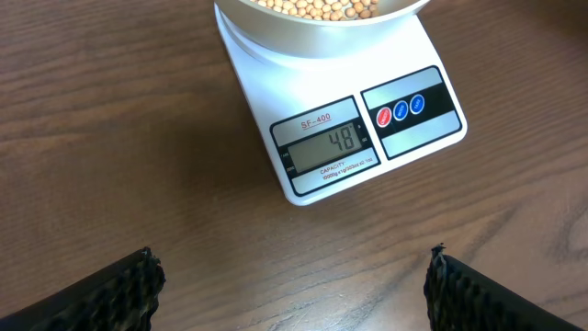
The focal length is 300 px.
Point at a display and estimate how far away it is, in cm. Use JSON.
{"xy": [335, 142], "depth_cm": 21.7}
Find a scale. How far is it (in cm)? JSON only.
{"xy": [358, 111], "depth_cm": 22.1}
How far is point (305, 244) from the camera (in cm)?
21.8
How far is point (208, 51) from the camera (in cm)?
24.4
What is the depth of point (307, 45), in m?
0.169
